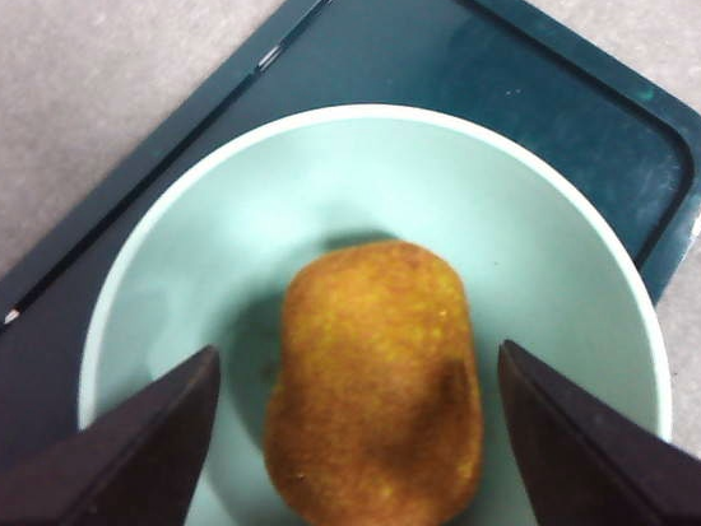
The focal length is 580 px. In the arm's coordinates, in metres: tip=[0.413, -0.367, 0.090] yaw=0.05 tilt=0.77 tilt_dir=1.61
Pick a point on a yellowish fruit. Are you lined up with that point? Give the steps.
Yellowish fruit: at (372, 378)
Spot straight below the gripper: (365, 367)
Offset right in the image ~ 0.002 m
Offset up in the image ~ -0.002 m
Image right, in the arm's axes = (cos(yaw), sin(yaw)) = (cos(0.05), sin(0.05)) = (0.999, 0.050)
Image up, in the arm's axes = (-sin(yaw), cos(yaw)) = (-0.050, 0.999)
Move = offset right * image right + offset up * image up = 0.002 * (0.999, 0.050) + (-0.002) * (-0.050, 0.999) = (0.002, -0.002) m
Target = tip + move = (0.413, -0.367) + (0.002, -0.002) = (0.415, -0.369) m
Distance to move = sqrt(0.002**2 + (-0.002)**2) = 0.003 m
Lined up (within 0.02 m)? 0.003 < 0.02, so yes
